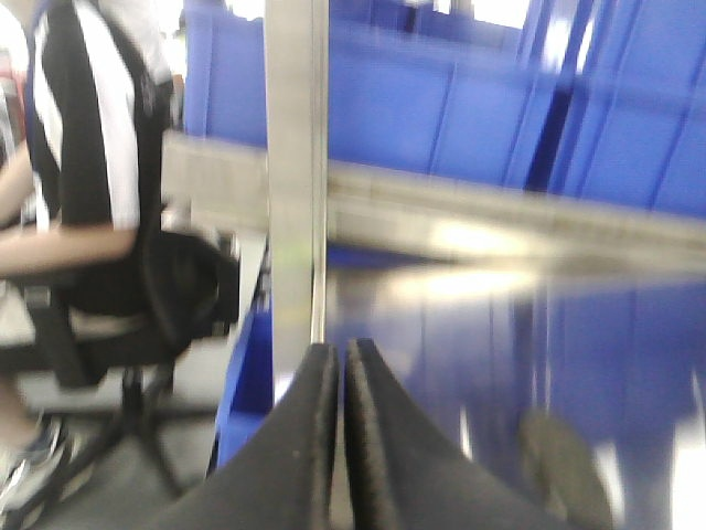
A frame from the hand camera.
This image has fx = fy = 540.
Which would the camera see as farther away: the spot at pixel (355, 228) or the spot at pixel (22, 428)? Answer: The spot at pixel (22, 428) is further.
Any idea how far the black chair @ (199, 289) is from the spot at pixel (230, 506)? No need to be exact. Answer: roughly 111 centimeters
How far does the black chair @ (199, 289) lie from the point of view of this shot? No need to be exact. Answer: It's roughly 113 centimeters from the lens.
Does the spot at pixel (223, 276) appear closer to the camera than the spot at pixel (232, 388) in this picture? Yes or no? Answer: no
Nearer to camera: the spot at pixel (298, 468), or the spot at pixel (317, 236)? Answer: That's the spot at pixel (298, 468).
Where along the depth axis is the spot at pixel (230, 506), counting from the camera? No need to be exact. Answer: 6 centimeters or so.
